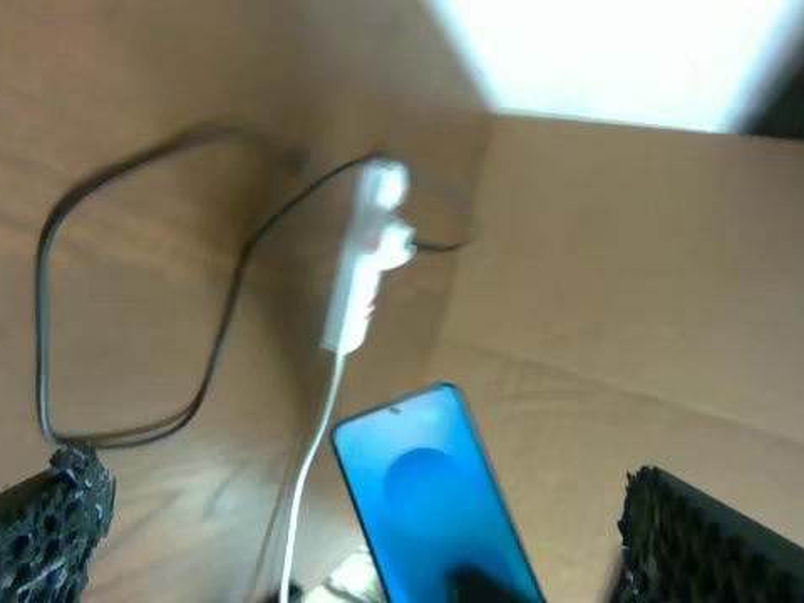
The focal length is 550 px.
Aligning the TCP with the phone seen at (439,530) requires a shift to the right.
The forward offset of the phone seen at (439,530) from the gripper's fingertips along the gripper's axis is 12.9 cm.
